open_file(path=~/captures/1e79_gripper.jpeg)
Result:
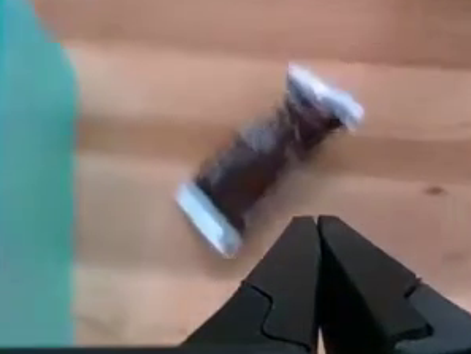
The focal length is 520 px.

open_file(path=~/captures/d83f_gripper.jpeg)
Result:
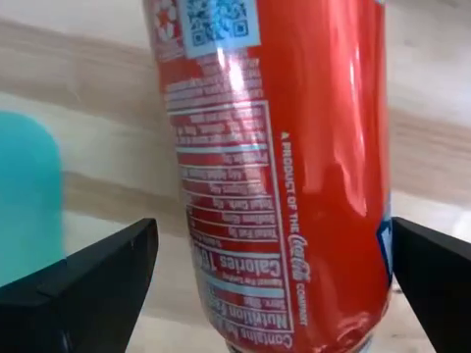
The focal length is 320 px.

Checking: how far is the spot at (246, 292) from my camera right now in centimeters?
8.1
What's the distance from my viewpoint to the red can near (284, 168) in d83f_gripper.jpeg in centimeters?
7.3
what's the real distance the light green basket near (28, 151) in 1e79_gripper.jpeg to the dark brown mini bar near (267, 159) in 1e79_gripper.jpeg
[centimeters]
9.3
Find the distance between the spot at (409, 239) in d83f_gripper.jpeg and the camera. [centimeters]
9.0
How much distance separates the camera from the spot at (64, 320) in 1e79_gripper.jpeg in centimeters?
20.8
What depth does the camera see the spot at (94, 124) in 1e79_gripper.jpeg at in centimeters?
21.0
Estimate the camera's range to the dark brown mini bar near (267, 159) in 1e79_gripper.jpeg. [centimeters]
19.5
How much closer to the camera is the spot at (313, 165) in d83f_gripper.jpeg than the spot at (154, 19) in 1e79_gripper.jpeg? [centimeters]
13.7
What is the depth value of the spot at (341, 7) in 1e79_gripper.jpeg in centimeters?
20.1
